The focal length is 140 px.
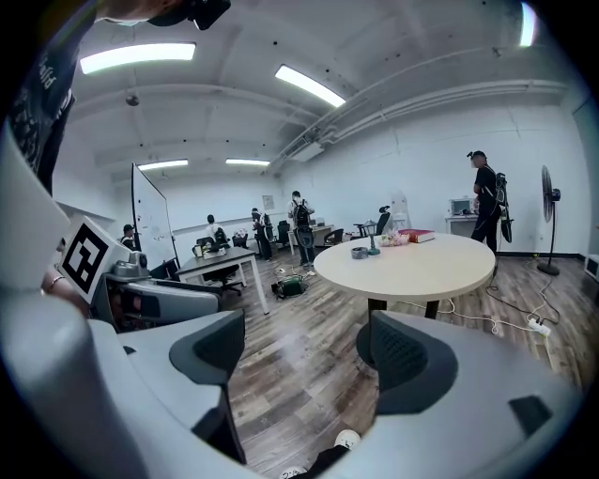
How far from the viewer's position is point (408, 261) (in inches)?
21.19

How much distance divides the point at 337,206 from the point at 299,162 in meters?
2.22

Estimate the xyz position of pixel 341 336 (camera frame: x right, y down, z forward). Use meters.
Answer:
(0.364, 0.850, 1.064)

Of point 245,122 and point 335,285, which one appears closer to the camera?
point 335,285

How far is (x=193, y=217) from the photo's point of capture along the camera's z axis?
3.80 m

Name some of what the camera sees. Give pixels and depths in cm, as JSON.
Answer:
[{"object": "tape", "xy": [359, 251], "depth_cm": 71.1}]

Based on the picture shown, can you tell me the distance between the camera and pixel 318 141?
10.507ft

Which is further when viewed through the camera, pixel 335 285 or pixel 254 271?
pixel 254 271

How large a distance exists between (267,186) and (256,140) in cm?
190.6

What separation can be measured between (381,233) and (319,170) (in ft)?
8.83

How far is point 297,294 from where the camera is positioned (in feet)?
6.50

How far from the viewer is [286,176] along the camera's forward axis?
5.38m

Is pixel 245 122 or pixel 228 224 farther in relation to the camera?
pixel 228 224

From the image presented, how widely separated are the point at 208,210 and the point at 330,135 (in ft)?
13.51

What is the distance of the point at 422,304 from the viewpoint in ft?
3.66

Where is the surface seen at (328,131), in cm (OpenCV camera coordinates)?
(68.1, -262.8, 292.2)

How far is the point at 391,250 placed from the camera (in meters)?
0.74

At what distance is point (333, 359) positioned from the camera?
0.85 metres
